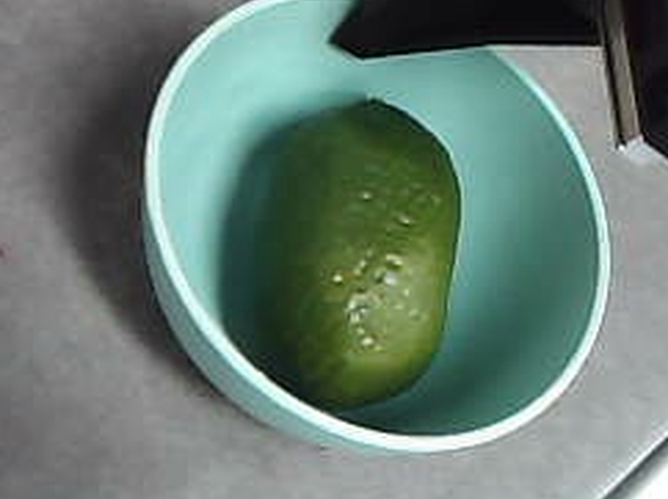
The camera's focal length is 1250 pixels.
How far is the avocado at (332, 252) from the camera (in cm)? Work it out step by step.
Real size ~ 5.1 cm
Edge pixels: (258, 243), (452, 269)
Size in pixels = sqrt((452 - 258)**2 + (269 - 243)**2) = 196 px
Distance = focal length * real size / size in pixels = 1250 * 5.1 / 196 = 32.5 cm
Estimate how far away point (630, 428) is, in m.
0.378
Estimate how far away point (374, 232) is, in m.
0.303
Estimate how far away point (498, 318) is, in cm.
33.5
